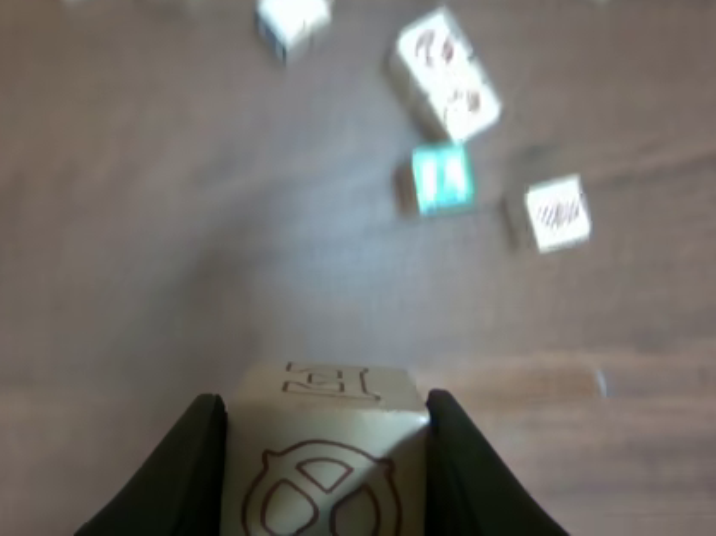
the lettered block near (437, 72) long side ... 7 cm
